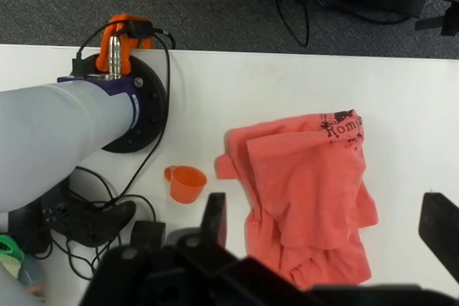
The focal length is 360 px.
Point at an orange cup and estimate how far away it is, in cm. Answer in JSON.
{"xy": [185, 178], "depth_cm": 59.0}
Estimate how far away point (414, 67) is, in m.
0.546
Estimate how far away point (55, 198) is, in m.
0.591
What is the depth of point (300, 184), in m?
0.553
